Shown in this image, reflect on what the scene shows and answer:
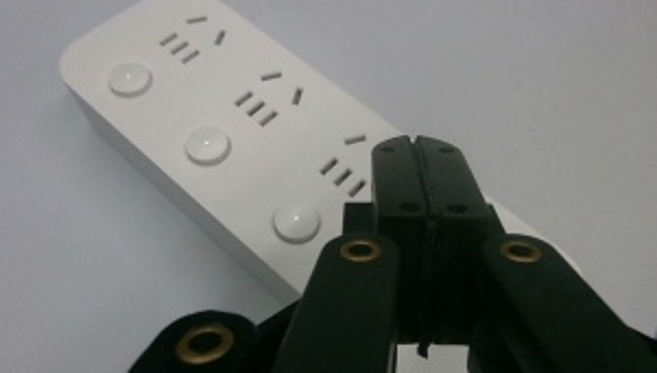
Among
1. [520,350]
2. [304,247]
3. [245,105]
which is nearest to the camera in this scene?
[520,350]

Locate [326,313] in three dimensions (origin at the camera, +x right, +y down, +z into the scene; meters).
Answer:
(0.000, 0.017, 0.063)

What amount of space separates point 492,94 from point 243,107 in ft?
0.39

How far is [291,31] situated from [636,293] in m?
0.20

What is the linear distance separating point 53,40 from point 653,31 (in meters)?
0.30

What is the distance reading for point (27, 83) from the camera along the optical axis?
0.739ft

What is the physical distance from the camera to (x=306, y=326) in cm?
6.1

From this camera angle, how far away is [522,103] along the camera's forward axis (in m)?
0.22

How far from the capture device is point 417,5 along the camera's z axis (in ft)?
0.82

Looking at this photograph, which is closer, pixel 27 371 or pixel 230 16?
pixel 27 371

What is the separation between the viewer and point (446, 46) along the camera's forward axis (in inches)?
9.27

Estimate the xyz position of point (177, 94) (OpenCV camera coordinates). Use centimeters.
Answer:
(-5.4, -3.3, 18.0)

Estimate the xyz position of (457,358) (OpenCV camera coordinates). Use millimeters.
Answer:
(37, 50, 133)

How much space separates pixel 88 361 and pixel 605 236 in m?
0.20

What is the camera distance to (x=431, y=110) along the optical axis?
0.709ft

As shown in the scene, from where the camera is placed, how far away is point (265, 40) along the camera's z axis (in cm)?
19.4

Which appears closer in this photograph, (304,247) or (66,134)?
(304,247)

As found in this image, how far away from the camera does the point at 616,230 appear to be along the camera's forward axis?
7.28 inches

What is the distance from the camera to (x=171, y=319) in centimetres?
17.3

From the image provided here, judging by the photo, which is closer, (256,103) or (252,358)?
(252,358)

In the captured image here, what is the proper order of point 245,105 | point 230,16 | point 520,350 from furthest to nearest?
point 230,16 → point 245,105 → point 520,350

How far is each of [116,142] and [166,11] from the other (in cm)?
5.7

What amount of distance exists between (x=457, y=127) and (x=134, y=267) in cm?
14.4
